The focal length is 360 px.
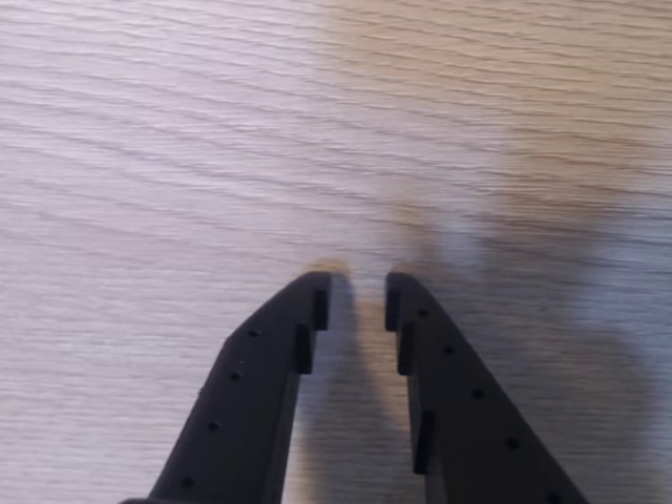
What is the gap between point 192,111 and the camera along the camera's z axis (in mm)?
91

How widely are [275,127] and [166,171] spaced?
0.099 ft

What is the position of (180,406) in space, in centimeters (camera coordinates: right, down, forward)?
(-4.5, 4.4, 10.6)

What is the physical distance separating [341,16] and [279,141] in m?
0.03

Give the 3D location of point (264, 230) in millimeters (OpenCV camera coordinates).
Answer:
(-19, -7, 97)

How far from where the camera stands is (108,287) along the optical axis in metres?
0.10

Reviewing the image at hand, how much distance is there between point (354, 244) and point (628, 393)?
0.09 m

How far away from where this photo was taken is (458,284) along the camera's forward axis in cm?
10.1

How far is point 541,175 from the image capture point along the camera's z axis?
0.10m

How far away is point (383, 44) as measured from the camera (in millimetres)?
89

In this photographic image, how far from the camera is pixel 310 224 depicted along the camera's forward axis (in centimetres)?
9.7

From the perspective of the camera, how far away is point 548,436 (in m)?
0.11

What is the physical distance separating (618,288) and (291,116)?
0.332 feet

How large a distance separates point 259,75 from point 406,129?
39 mm

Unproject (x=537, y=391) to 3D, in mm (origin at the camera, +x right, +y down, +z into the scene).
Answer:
(60, 39, 107)

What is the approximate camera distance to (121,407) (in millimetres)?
106

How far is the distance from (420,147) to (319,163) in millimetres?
26

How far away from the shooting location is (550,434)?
0.11m
